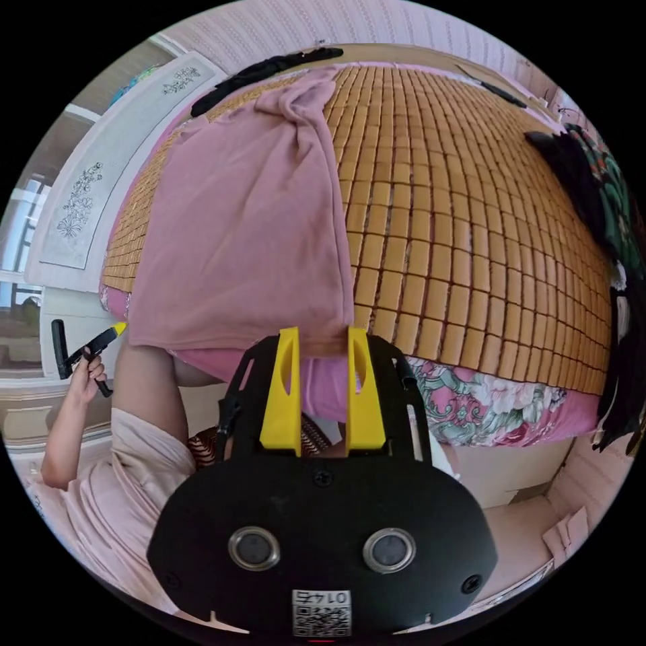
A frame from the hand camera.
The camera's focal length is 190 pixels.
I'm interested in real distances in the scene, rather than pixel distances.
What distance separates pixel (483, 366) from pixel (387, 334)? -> 112 millimetres
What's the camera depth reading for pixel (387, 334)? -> 174 millimetres
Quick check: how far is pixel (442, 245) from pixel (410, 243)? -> 36 millimetres
